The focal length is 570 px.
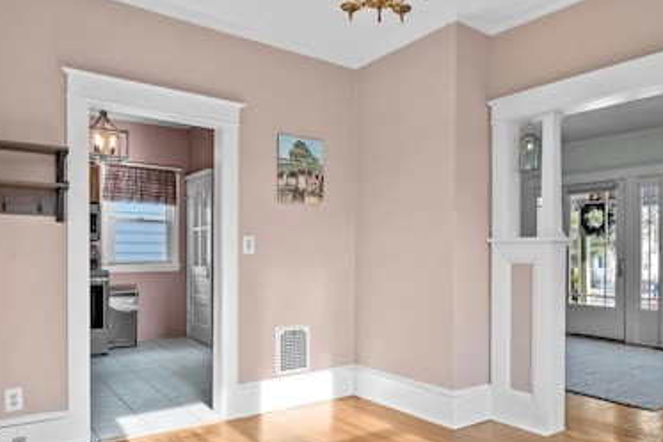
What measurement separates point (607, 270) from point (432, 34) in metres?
4.86

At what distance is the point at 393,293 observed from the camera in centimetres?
441

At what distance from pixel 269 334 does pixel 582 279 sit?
17.1 ft

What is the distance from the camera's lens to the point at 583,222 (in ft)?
25.4

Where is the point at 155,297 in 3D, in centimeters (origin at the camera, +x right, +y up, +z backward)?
(-224, -98, -737)

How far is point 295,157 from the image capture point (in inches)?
177

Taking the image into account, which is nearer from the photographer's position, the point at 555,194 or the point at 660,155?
the point at 555,194

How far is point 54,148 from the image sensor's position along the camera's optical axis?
342 centimetres

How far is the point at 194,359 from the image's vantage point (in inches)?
237

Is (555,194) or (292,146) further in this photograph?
(292,146)

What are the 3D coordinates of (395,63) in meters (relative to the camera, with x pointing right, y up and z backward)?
(0.51, 1.23, -4.46)

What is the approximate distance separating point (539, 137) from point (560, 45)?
70 cm

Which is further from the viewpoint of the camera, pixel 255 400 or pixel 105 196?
pixel 105 196

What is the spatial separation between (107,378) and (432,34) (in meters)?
4.04

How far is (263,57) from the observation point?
4.39 metres

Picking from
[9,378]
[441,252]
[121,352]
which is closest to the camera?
[9,378]

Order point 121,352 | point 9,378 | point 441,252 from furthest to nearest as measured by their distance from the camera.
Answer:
point 121,352, point 441,252, point 9,378

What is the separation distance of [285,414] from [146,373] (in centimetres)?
184

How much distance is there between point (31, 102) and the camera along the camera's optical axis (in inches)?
135

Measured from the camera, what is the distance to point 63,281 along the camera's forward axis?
11.4ft

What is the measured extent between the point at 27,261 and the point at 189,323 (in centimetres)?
424

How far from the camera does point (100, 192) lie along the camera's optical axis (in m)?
6.84

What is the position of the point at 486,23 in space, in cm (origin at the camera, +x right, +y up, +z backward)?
(111, 140, -405)
